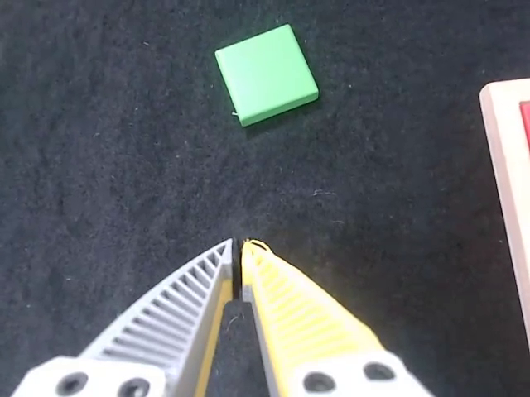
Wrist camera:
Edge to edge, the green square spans 0.035 m.
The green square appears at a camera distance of 0.158 m.
